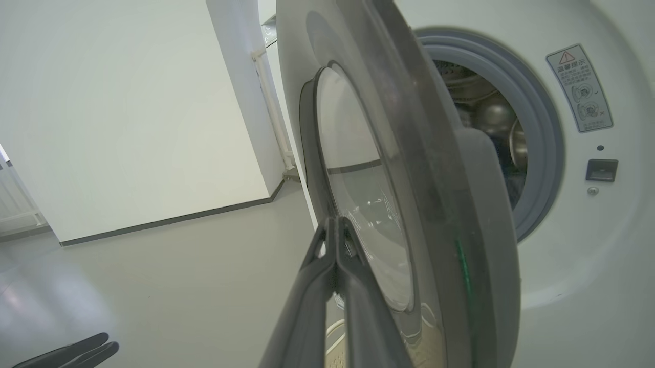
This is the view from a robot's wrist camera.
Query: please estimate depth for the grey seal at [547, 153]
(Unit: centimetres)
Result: 23.0
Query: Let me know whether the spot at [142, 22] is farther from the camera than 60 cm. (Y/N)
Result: Y
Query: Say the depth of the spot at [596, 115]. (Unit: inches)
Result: 7.6
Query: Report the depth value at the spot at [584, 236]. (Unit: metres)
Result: 0.230
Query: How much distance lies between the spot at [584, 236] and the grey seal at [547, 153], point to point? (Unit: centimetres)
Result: 8.9
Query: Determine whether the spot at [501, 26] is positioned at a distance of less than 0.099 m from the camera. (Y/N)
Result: N
